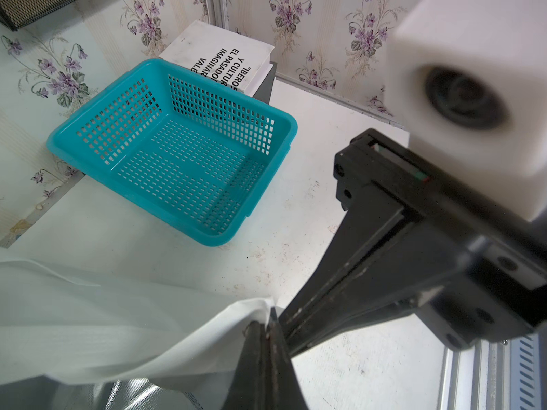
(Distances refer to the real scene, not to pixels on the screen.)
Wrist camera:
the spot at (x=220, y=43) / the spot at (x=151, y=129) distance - 247mm.
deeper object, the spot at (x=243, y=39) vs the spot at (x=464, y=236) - The spot at (x=243, y=39).
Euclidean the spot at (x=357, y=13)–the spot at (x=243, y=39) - 265mm.
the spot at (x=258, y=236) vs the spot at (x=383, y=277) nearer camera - The spot at (x=383, y=277).
